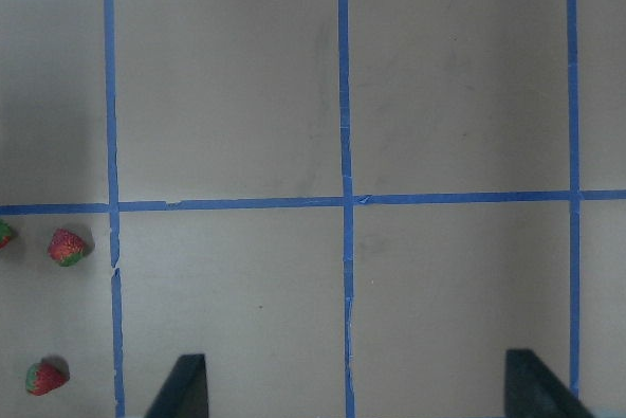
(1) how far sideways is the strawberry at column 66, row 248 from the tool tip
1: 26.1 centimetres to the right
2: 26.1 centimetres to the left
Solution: 2
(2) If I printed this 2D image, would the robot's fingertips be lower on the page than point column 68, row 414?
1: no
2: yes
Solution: 1
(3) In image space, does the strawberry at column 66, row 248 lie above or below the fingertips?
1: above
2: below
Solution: 1
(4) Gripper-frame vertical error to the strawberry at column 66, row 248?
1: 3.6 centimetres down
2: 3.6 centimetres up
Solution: 1
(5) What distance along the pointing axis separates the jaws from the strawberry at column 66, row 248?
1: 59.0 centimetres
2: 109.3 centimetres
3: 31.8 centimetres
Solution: 3
